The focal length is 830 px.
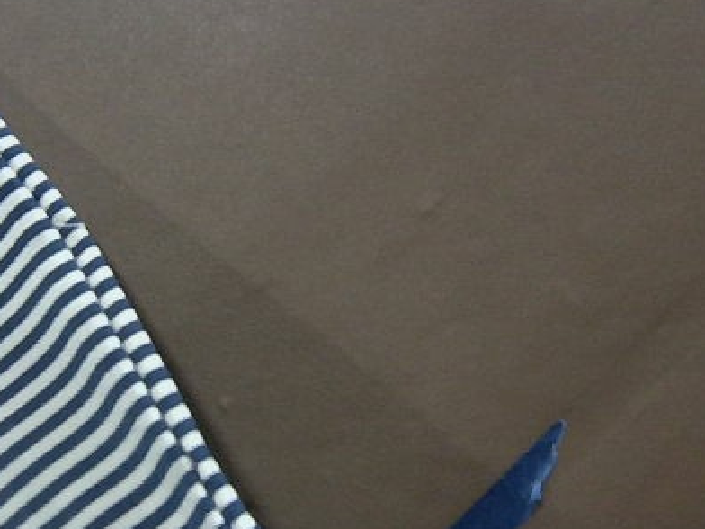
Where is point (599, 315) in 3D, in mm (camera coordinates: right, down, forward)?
(55, 11, 194)

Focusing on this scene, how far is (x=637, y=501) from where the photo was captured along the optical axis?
7.44 inches

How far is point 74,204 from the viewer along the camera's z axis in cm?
20.4

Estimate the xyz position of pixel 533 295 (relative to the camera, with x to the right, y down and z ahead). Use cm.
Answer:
(4.1, 0.7, 19.5)

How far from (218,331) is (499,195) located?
0.074 metres

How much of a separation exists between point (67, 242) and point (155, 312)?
28 millimetres

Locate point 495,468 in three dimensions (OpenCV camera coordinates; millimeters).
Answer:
(32, 46, 191)

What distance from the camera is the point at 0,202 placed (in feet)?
0.650

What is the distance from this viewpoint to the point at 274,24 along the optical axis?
8.12 inches

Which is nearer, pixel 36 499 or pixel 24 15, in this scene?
pixel 36 499

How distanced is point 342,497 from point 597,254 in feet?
0.263

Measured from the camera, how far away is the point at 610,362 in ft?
0.632

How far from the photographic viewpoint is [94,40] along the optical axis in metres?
0.208

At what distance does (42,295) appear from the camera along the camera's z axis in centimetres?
19.4

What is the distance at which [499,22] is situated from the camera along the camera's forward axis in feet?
0.668

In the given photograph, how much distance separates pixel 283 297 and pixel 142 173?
4.7 centimetres

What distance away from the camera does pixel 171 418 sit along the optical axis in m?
0.186

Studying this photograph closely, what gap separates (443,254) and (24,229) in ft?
0.332

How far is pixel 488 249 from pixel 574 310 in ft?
0.077
